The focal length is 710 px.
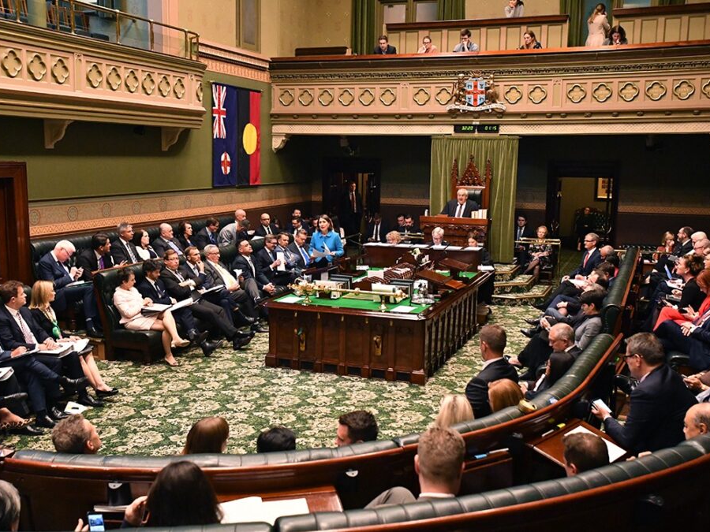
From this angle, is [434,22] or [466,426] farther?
[434,22]

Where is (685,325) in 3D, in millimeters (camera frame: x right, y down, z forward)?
(3032, 551, 6632)

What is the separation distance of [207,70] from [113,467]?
11273mm

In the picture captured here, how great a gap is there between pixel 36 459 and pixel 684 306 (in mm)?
6264

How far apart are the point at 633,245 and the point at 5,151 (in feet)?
42.2

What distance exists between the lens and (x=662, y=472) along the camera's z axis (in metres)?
3.12

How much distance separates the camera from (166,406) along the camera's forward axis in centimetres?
681

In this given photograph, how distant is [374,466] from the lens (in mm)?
3608

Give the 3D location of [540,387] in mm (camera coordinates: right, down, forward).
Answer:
(1487, 973, 5755)

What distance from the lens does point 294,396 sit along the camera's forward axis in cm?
718

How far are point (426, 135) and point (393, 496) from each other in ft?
42.7

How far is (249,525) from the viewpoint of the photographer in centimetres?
272

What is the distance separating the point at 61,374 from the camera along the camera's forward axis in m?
6.80

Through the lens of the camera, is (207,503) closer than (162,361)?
Yes

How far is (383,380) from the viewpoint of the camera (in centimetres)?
773

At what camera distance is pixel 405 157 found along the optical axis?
1808cm

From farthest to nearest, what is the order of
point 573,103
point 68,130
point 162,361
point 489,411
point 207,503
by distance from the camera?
point 573,103, point 68,130, point 162,361, point 489,411, point 207,503

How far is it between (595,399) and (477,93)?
1045 centimetres

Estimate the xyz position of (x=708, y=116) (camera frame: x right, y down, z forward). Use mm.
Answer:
(6477, -2751, 13257)

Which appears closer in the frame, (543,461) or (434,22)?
(543,461)

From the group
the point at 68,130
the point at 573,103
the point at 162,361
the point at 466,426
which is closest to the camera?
the point at 466,426

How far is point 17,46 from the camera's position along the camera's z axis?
8.99 metres

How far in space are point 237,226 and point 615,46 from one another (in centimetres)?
786
